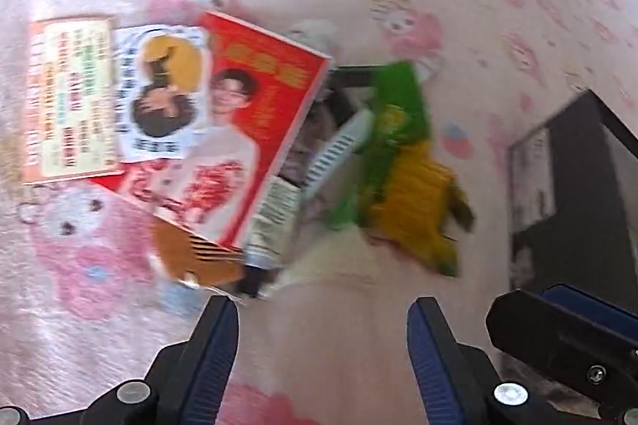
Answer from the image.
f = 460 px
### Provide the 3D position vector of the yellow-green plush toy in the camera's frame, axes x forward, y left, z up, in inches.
(11.3, -2.5, -0.3)

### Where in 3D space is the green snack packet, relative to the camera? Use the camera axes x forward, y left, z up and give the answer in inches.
(11.4, -2.0, 1.8)

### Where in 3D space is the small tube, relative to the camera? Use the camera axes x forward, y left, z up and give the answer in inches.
(10.0, 0.9, -0.5)

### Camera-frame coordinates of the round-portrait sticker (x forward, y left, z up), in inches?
(9.7, 3.5, 2.4)

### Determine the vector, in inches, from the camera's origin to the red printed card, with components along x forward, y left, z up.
(10.2, 1.6, 1.6)

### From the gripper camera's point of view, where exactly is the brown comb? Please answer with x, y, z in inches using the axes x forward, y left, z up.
(8.9, 2.4, -1.2)

